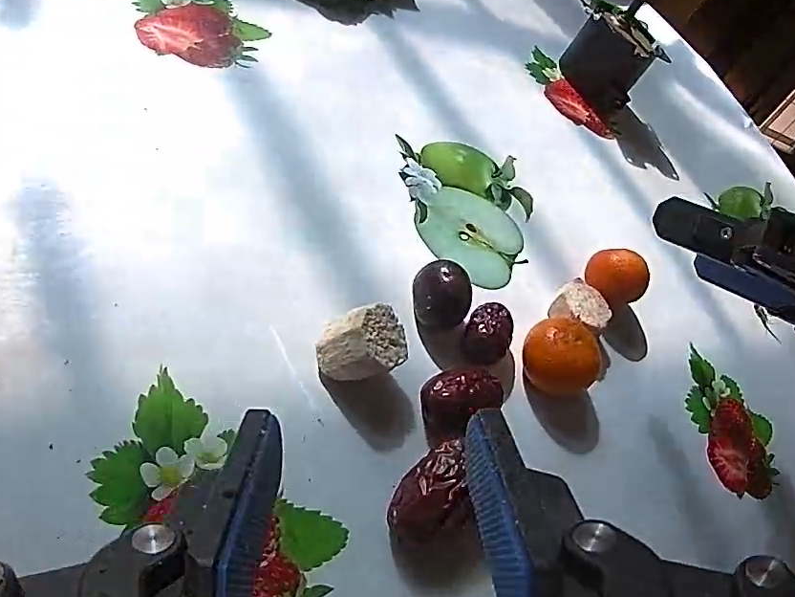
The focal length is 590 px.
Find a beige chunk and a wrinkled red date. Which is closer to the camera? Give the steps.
Beige chunk: at (358, 344), depth ≈ 18.9 cm
Wrinkled red date: at (427, 504), depth ≈ 16.9 cm
Comparison: 16.9 < 18.9
Closer: wrinkled red date
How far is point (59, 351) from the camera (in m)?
0.171
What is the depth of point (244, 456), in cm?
9.7
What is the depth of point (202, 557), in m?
0.071
